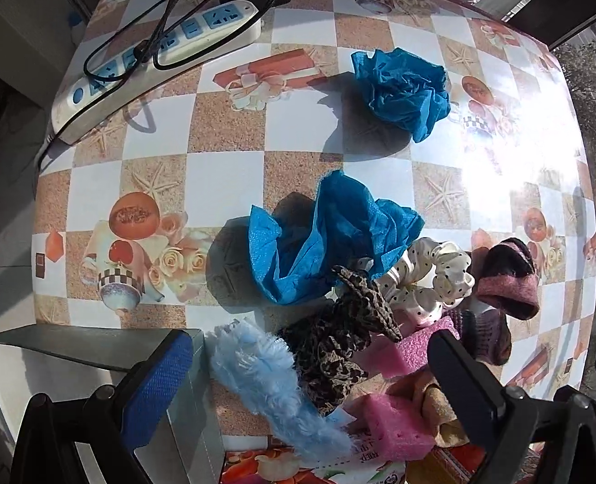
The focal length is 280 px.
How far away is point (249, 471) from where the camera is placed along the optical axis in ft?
0.569

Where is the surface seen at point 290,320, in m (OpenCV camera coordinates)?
(-0.007, 0.063, 0.219)

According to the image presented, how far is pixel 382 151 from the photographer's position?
23.2cm

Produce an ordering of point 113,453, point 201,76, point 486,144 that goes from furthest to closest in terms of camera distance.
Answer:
point 486,144 > point 201,76 > point 113,453

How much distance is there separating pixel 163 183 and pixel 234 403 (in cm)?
19.8

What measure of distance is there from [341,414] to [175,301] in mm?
163

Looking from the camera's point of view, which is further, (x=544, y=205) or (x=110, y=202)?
(x=544, y=205)

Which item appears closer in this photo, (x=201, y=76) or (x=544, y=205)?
(x=201, y=76)

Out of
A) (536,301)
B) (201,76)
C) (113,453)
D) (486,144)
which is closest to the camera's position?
(113,453)

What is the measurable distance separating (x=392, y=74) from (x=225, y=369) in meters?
0.268

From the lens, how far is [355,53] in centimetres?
19.8

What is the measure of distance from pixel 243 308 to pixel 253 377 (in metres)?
0.065

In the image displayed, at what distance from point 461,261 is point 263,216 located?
0.147 meters

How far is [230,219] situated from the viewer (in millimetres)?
219

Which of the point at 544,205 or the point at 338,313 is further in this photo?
the point at 544,205

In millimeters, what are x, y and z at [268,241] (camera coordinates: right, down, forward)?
(-20, 0, 192)

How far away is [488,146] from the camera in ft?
0.802

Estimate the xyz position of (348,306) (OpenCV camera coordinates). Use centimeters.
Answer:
(3.4, 4.3, 18.2)

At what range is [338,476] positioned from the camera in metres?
0.158

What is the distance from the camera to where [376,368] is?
220 millimetres

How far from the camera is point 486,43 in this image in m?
0.253

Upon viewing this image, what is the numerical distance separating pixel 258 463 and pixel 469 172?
0.341 meters

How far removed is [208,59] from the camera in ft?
0.732
